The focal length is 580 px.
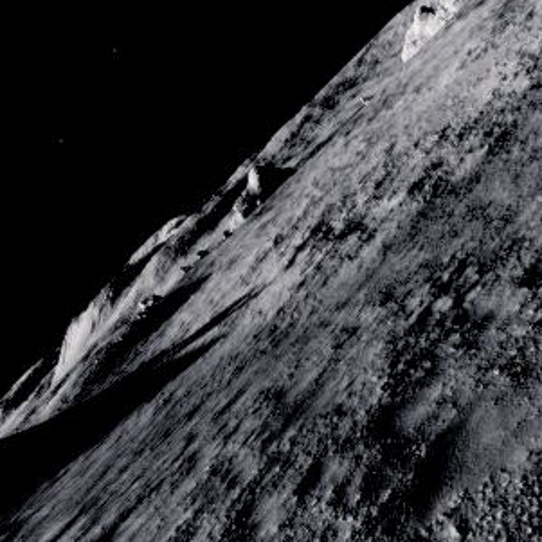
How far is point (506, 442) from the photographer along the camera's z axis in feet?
16.2

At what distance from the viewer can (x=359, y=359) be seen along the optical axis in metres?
9.70

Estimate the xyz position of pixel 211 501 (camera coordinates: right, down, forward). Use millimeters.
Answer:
(-893, 3463, 8137)

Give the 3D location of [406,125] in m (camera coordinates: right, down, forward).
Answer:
(8.13, -8.39, 37.11)

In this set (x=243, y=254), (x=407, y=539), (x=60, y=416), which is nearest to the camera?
(x=407, y=539)

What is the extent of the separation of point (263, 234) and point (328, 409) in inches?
1711

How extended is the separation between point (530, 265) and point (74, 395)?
55.1 meters

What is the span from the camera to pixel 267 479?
755cm

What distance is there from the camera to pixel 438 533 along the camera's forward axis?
4376 millimetres

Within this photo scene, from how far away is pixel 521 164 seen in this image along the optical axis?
13949mm

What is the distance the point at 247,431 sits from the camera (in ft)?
33.2

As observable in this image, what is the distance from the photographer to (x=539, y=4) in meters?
34.7

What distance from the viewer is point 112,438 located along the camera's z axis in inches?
766

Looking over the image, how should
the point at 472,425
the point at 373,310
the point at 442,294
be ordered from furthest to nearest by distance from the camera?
1. the point at 373,310
2. the point at 442,294
3. the point at 472,425

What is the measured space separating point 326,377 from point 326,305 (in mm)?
5446

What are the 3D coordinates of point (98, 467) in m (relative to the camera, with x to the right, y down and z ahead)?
(-5.18, 5.90, 16.41)

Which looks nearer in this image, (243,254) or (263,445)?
(263,445)

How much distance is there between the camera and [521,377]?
5.81 m

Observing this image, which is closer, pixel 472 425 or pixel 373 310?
pixel 472 425

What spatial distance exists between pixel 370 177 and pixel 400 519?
1087 inches

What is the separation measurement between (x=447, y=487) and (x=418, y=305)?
558 centimetres

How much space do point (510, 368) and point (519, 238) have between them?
4.15 metres

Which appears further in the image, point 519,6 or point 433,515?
point 519,6
